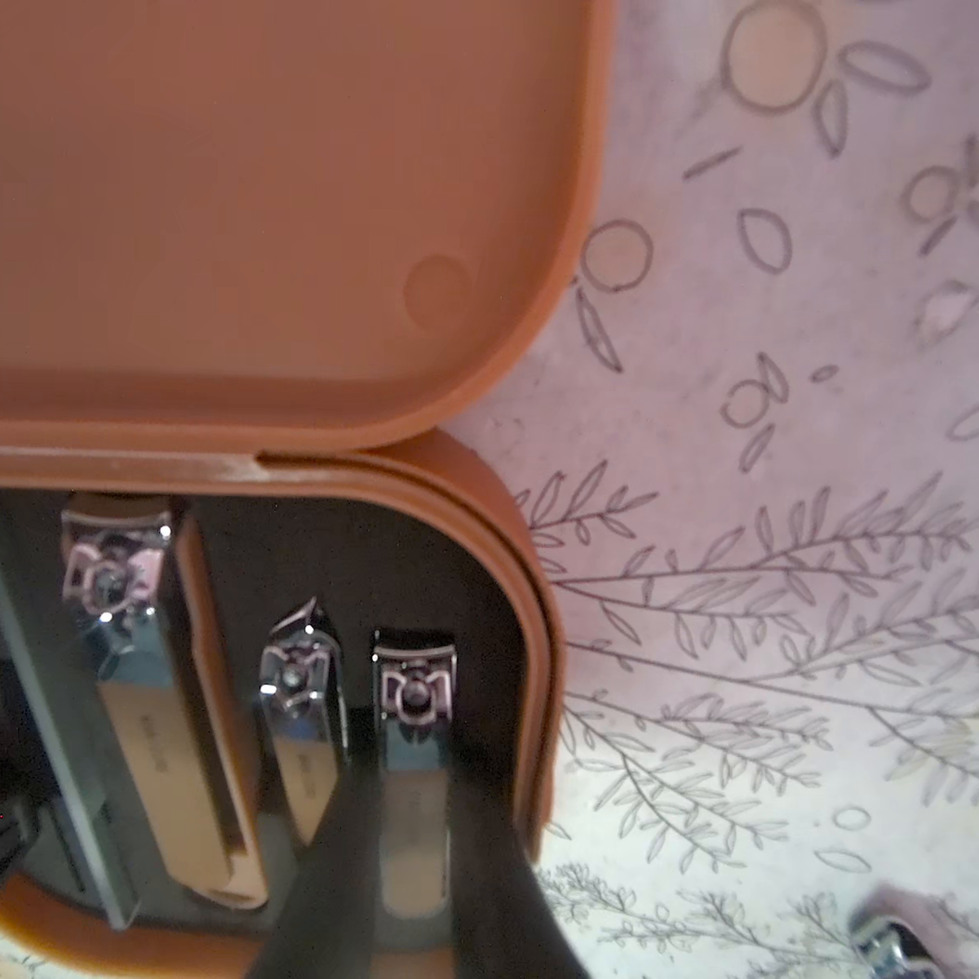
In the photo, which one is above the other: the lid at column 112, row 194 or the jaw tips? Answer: the lid at column 112, row 194
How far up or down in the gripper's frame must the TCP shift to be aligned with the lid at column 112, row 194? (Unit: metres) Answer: up: 0.087 metres
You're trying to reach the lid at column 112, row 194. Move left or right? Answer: left
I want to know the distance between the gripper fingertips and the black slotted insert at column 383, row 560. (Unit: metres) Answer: about 0.043 metres
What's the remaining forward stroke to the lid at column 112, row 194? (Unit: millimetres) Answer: about 10 millimetres
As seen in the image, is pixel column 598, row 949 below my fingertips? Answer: yes
